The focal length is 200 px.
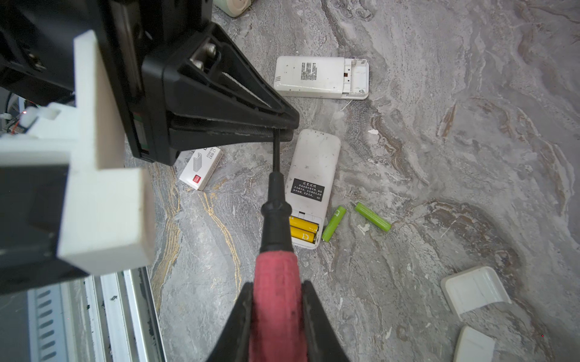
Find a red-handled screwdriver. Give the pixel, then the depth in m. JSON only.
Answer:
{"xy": [274, 219], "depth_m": 0.098}

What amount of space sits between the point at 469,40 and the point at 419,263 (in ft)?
0.99

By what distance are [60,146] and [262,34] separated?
1.073 ft

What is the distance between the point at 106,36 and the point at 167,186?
8.47 inches

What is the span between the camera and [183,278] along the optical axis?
245mm

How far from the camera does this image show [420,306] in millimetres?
219

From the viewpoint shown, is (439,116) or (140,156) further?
(439,116)

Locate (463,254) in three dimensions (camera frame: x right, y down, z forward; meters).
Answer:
(0.211, 0.082, 0.227)

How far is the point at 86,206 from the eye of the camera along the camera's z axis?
0.199 ft

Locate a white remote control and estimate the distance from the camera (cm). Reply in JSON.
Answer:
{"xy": [313, 163], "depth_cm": 24.6}

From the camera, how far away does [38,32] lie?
93mm

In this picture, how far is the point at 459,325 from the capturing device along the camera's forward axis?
0.21 meters

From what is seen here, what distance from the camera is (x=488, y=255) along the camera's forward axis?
0.737ft

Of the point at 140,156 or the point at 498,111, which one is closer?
the point at 140,156

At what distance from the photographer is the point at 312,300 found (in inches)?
3.08

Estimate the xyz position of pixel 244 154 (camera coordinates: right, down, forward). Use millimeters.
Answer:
(-42, -29, 275)

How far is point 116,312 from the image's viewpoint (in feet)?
0.80

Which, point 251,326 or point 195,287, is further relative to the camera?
point 195,287

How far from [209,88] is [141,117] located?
4.4 cm
